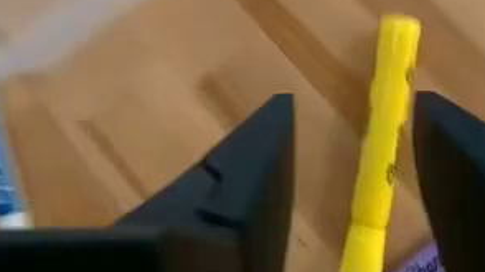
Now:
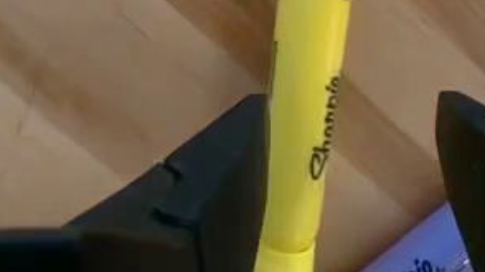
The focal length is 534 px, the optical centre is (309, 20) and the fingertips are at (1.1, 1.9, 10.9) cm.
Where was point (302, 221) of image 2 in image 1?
[382, 208]
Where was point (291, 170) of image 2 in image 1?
[376, 177]
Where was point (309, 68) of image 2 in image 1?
[390, 118]
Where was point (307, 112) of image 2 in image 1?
[385, 144]
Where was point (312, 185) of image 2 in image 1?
[387, 188]
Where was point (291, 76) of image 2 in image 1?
[380, 122]
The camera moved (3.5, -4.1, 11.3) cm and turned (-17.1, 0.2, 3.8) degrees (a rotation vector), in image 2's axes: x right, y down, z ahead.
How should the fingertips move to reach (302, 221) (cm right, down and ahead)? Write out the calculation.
In image 1: (382, 208)
Lens distortion: small
With the camera's turn undone = (382, 208) rotated by (17.1, -0.2, -3.8) degrees = (383, 37)
Shift in y = 37 − 221 = -184 px
Pixels from centre = 37 − 20 = 17 px
Depth = (focal length × move down − pixels from centre × move ahead) ÷ shift = (534 × (-4.1) − 17 × 11.3) ÷ (-184) = (-2189.4 − 192.1) ÷ (-184) = -2381.5 ÷ (-184) = 12.9 cm
Right of the camera = (x − centre x) × depth ÷ focal length = (302 − 309) × 12.9 ÷ 534 = -0.2 cm
Down from the camera = (y − centre y) × depth ÷ focal length = (221 − 20) × 12.9 ÷ 534 = 4.9 cm
Offset = (right, down, depth) − fingertips = (-0.2, 4.9, 12.9) − (1.1, 1.9, 10.9) = (-1.3, 3.0, 2.0) cm
If I closed now, would that point be between the fingertips? no
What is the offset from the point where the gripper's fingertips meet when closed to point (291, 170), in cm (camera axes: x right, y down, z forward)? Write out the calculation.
In image 1: (376, 177)
Lens distortion: small
With the camera's turn undone = (376, 177) rotated by (17.1, -0.2, -3.8) degrees = (376, 9)
Shift in y = 9 − 170 = -161 px
Pixels from centre = 9 − 20 = -11 px
Depth = (focal length × move down − pixels from centre × move ahead) ÷ shift = (534 × (-4.1) − (-11) × 11.3) ÷ (-161) = (-2189.4 − (-124.3)) ÷ (-161) = -2065.1 ÷ (-161) = 12.8 cm
Right of the camera = (x − centre x) × depth ÷ focal length = (291 − 309) × 12.8 ÷ 534 = -0.4 cm
Down from the camera = (y − centre y) × depth ÷ focal length = (170 − 20) × 12.8 ÷ 534 = 3.6 cm
Offset = (right, down, depth) − fingertips = (-0.4, 3.6, 12.8) − (1.1, 1.9, 10.9) = (-1.5, 1.7, 1.9) cm
If I closed now, would that point be between the fingertips? no
